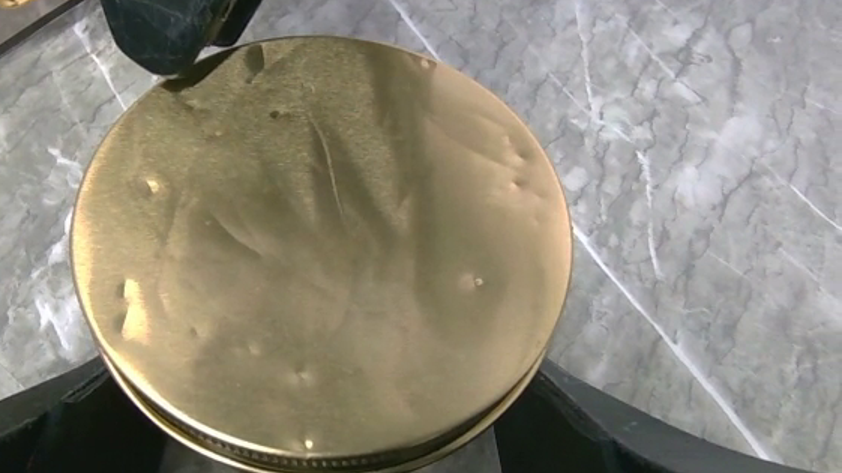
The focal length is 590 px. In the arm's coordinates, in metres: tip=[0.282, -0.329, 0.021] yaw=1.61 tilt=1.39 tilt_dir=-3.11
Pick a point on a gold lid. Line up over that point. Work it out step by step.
Gold lid: at (323, 234)
Spot straight below the gripper: (336, 342)
Offset right in the image ≈ -0.003 m
Offset up in the image ≈ -0.007 m, after correcting for the viewing angle (in raw pixels, the point is above the landing spot)
Image right, in the arm's axes = (cos(yaw), sin(yaw)) = (cos(1.61), sin(1.61)) = (-0.039, 0.999)
Image up, in the arm's axes = (-sin(yaw), cos(yaw)) = (-0.999, -0.039)
Move = offset right · image right + offset up · image up = -0.003 · (-0.039, 0.999) + (-0.007) · (-0.999, -0.039) = (0.007, -0.003) m
Target = tip + move = (0.282, -0.329) + (0.007, -0.003) = (0.289, -0.332) m
Distance to move = √(0.007² + (-0.003)²) = 0.008 m
Lined up already (within 0.02 m)? 0.008 < 0.02, so yes
